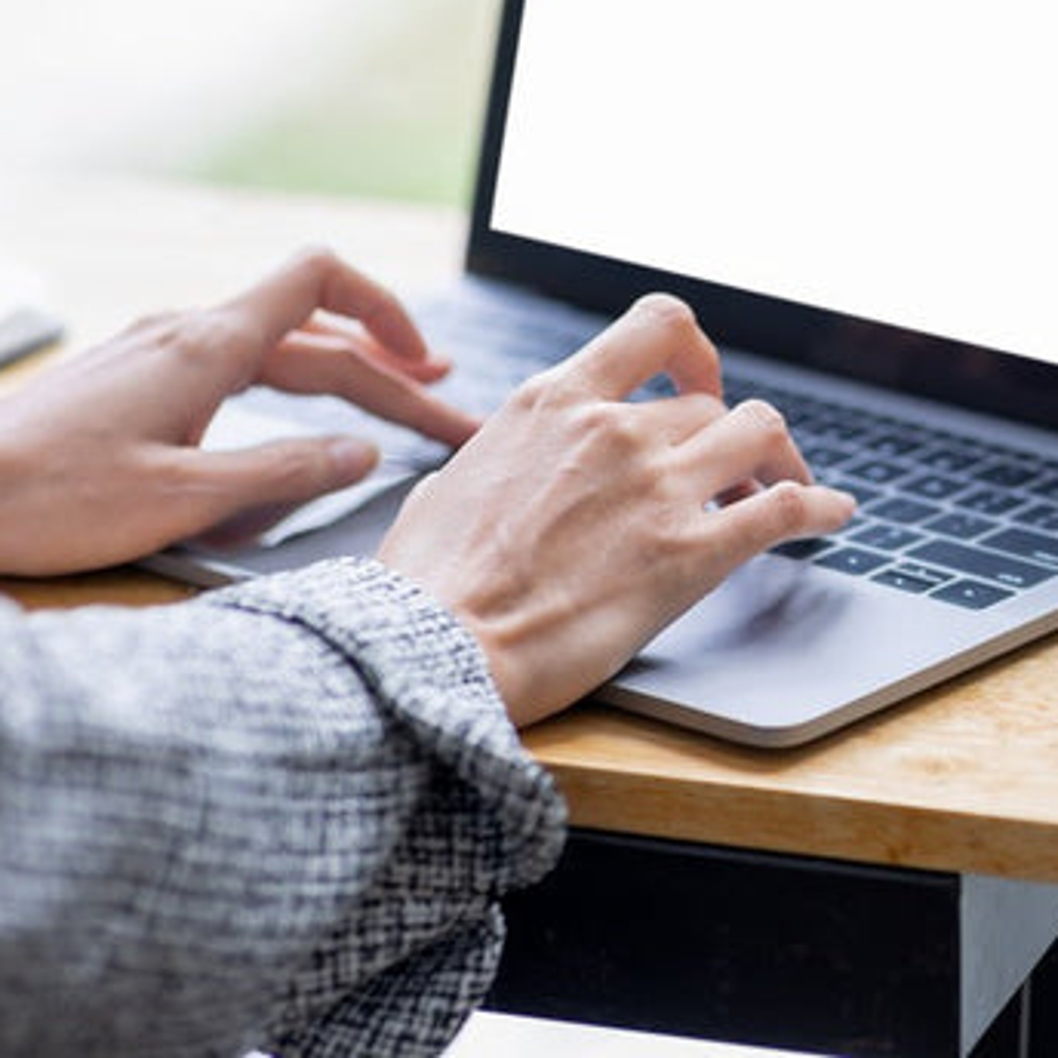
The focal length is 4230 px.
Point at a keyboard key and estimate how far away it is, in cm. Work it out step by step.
Position in the image: (982, 564)
Opposite edges: (914, 548), (1053, 576)
Size in the image = √((1053 - 914)² + (576 - 548)²) = 142 px
Physical size ≈ 3.4 cm
Depth = focal length · physical size / size in the image = 4230 · 3.4 / 142 = 101.3 cm
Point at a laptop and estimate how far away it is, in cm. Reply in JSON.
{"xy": [924, 121], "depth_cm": 110.1}
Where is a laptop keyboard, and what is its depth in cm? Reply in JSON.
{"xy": [853, 450], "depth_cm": 107.3}
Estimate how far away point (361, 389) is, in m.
1.074
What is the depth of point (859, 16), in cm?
110.8
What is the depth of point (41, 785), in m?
0.836
